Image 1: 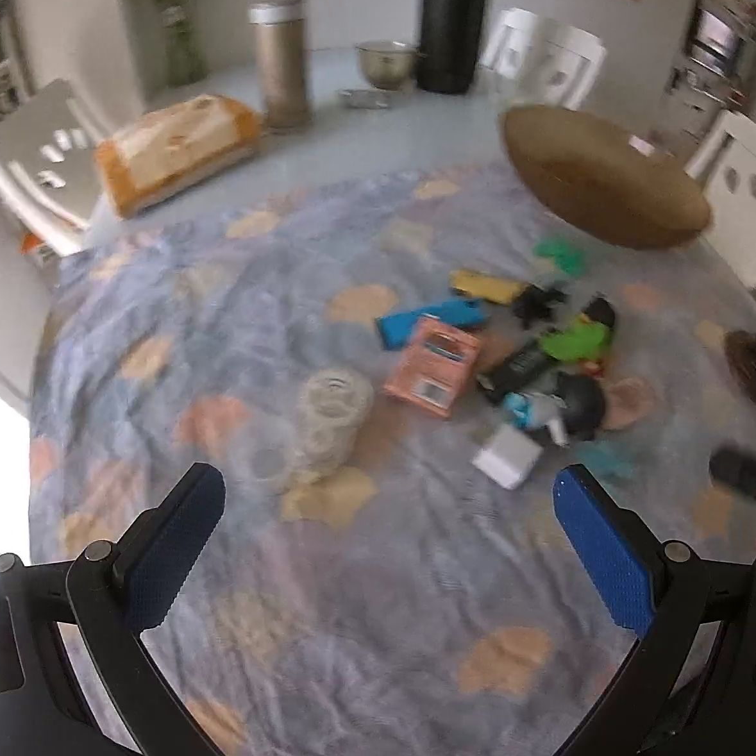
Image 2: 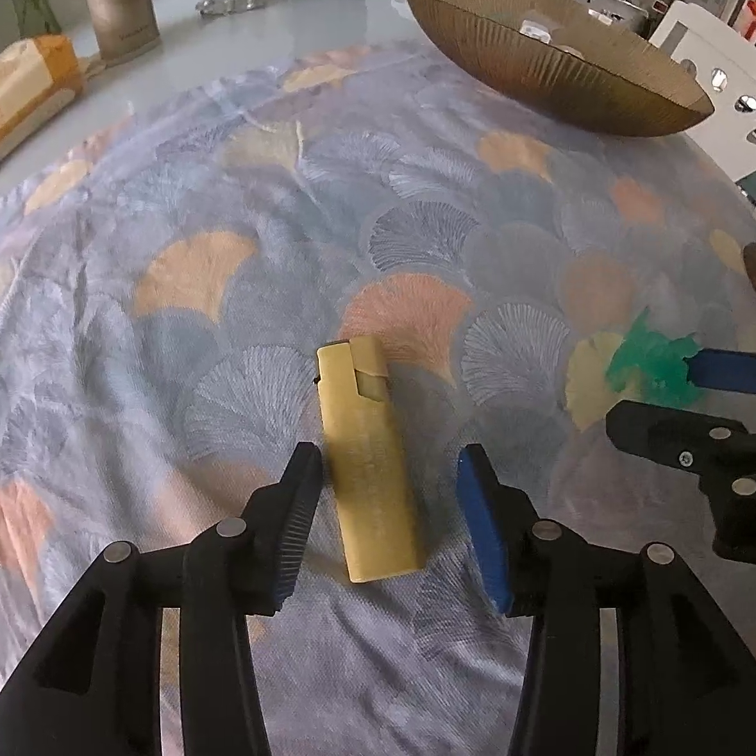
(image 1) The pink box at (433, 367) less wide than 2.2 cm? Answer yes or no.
no

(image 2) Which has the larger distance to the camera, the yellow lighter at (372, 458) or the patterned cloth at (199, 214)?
the patterned cloth

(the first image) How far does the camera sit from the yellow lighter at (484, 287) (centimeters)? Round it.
30 cm

